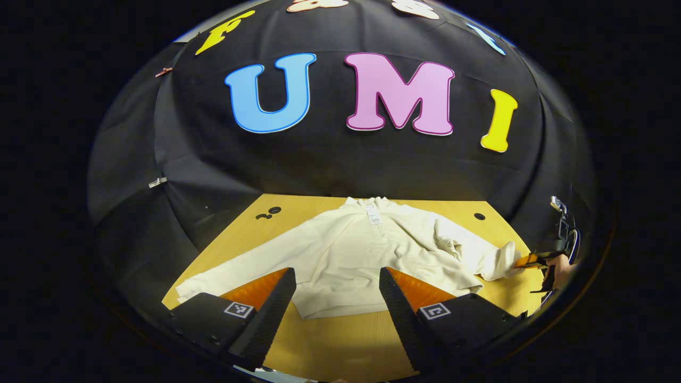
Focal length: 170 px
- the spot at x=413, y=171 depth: 577 millimeters
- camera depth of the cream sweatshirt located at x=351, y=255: 424 millimeters
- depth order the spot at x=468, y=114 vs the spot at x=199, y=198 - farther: the spot at x=199, y=198
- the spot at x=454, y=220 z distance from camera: 531 millimeters
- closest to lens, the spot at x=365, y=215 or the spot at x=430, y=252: the spot at x=430, y=252
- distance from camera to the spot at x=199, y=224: 612 millimeters
